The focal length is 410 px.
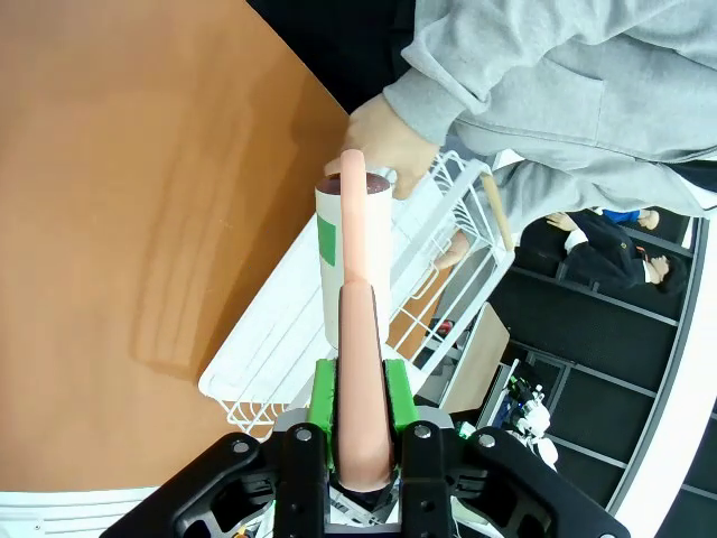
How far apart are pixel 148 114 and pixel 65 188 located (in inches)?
4.14

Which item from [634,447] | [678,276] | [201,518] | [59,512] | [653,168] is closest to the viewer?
[201,518]

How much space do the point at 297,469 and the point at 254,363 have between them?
0.483m

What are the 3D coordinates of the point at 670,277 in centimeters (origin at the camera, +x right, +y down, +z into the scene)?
(158.3, 1.1, 163.1)

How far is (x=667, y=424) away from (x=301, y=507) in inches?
191.08

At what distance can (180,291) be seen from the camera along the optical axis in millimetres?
426

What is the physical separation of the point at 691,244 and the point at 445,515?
5.324 meters

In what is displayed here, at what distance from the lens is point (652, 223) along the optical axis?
290.7 centimetres

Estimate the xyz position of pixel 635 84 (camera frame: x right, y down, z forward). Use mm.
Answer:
(337, -231, 372)

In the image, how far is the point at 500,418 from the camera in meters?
4.129

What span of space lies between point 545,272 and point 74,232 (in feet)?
16.388

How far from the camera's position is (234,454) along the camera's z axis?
98 millimetres

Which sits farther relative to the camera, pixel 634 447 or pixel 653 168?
pixel 634 447

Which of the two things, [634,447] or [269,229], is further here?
[634,447]

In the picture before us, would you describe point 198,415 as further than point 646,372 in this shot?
No

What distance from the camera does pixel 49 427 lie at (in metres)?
0.314

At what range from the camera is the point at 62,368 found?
319 mm

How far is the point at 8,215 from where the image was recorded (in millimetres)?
243

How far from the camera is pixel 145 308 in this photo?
1.286ft

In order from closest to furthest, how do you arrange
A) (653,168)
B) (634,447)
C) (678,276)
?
(653,168), (678,276), (634,447)

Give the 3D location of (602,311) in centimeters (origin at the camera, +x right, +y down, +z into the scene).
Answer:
(284.3, 41.7, 414.0)

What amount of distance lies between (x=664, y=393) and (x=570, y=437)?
1209 mm

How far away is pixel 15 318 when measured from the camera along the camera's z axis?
10.55 inches
